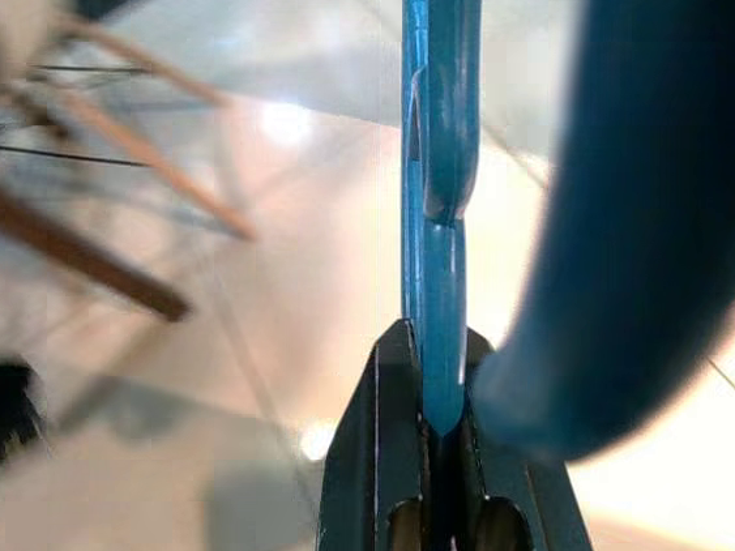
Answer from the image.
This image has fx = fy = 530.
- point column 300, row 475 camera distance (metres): 0.871
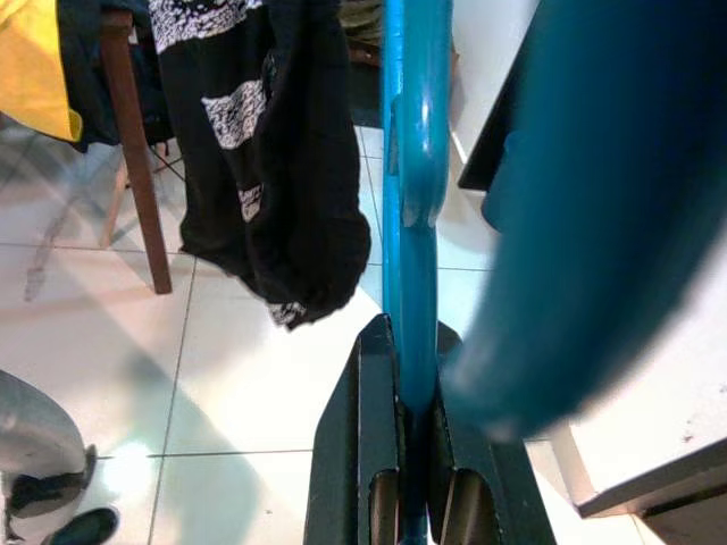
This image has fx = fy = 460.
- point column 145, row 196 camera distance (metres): 0.934
